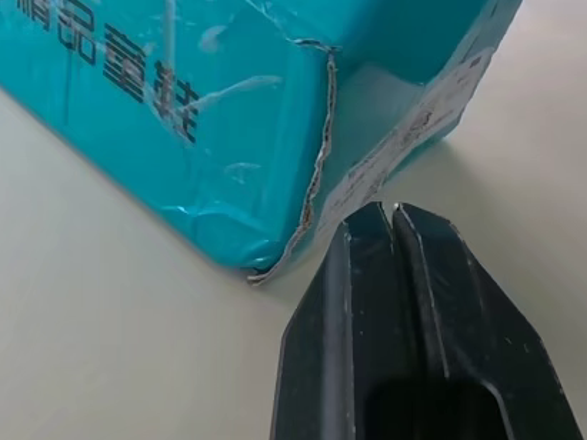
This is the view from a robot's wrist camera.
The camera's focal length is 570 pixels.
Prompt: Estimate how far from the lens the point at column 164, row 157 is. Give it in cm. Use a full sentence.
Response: From where the picture was taken, the point at column 164, row 157 is about 16.5 centimetres away.

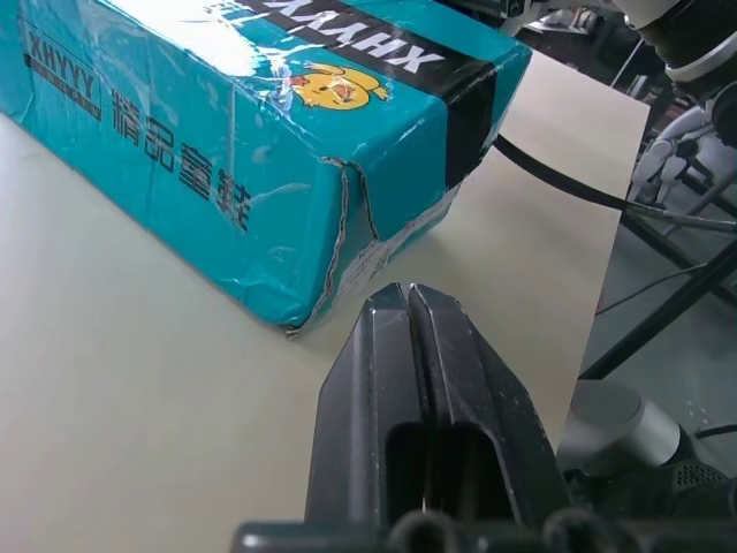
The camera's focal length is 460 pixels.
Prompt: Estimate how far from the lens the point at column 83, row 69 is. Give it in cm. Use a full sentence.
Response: From where the picture was taken, the point at column 83, row 69 is about 17.1 centimetres away.

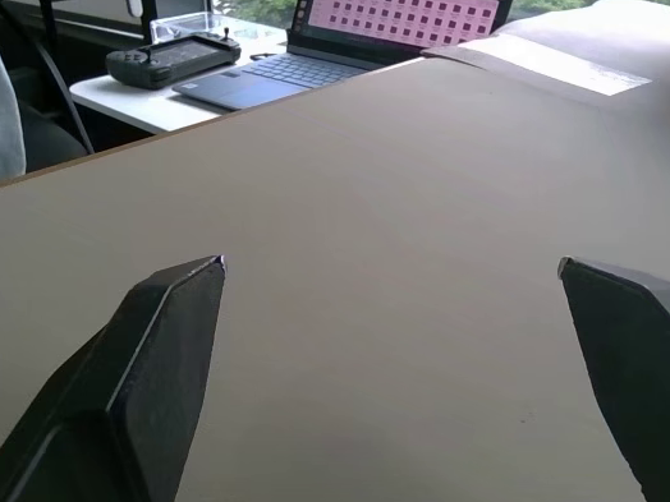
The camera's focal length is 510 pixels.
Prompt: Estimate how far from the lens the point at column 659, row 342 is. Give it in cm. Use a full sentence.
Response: From where the picture was taken, the point at column 659, row 342 is about 7.2 centimetres away.

